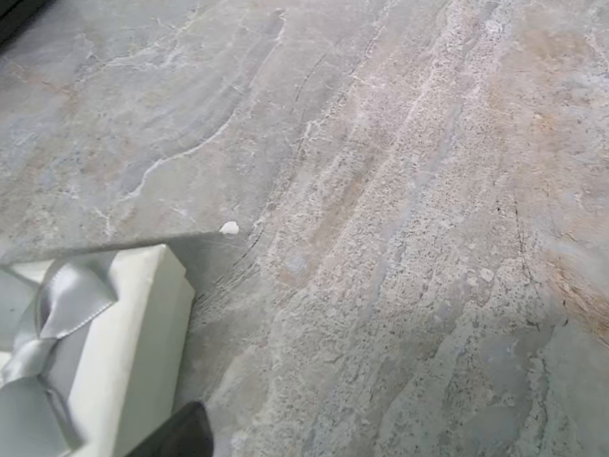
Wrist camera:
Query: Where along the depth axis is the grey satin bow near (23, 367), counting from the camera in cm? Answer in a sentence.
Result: It's about 17 cm away.
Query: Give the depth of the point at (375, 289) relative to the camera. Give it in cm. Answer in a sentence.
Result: It's roughly 20 cm from the lens.
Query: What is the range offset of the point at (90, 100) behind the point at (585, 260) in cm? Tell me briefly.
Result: Close to 11 cm.
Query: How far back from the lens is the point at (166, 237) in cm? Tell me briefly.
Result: Roughly 23 cm.
